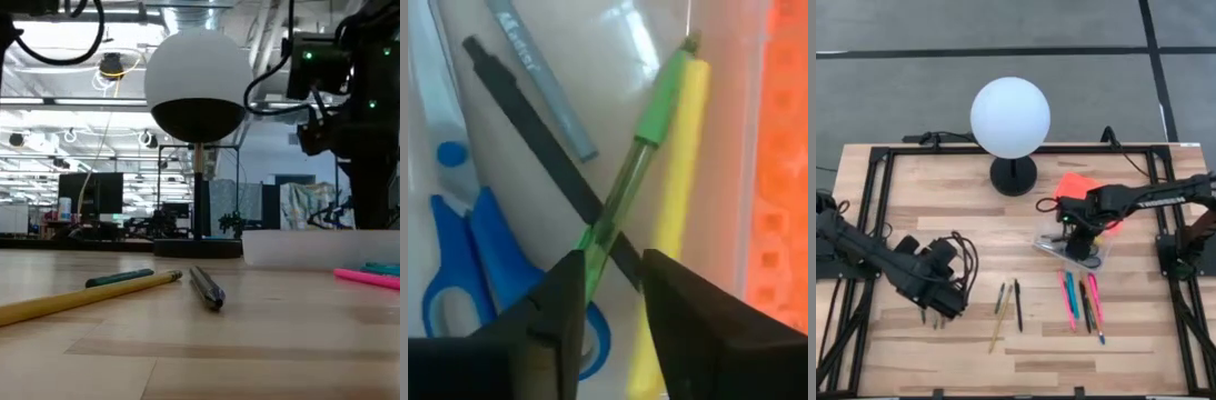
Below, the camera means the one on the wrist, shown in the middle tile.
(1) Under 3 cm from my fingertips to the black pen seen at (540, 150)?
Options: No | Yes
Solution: No
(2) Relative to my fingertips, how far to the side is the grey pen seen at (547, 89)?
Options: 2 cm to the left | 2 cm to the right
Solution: 2 cm to the left
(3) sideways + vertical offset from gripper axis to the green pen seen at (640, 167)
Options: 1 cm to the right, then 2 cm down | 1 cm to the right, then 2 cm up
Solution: 1 cm to the right, then 2 cm up
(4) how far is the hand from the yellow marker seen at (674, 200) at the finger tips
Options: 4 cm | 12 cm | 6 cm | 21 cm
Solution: 4 cm
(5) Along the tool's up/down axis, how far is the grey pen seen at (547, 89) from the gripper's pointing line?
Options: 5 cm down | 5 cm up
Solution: 5 cm up
